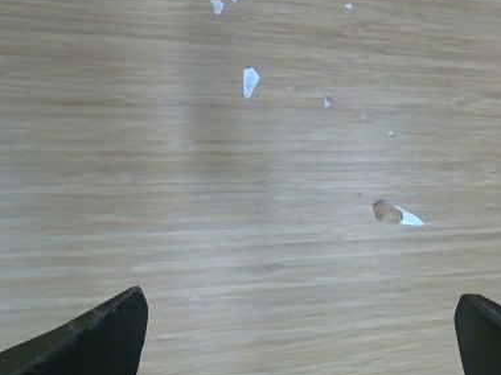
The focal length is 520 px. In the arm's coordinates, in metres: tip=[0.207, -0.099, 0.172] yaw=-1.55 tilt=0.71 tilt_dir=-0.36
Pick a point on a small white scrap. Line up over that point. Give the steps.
Small white scrap: pixel (250, 75)
Where the gripper would land: (220, 210)
Offset right in the image ≈ 0.018 m
Offset up in the image ≈ 0.075 m
Image right, in the arm's axes = (cos(yaw), sin(yaw)) = (cos(-1.55), sin(-1.55)) = (0.021, -1.000)
Image up, in the arm's axes = (-sin(yaw), cos(yaw)) = (1.000, 0.021)
Move = offset right · image right + offset up · image up = 0.018 · (0.021, -1.000) + 0.075 · (1.000, 0.021) = (0.075, -0.016) m
New position = tip + move = (0.207, -0.099) + (0.075, -0.016) = (0.282, -0.115) m
Distance to move = √(0.075² + (-0.016)²) = 0.077 m
Already lined up (within 0.02 m)? 0.077 ≥ 0.02, so no
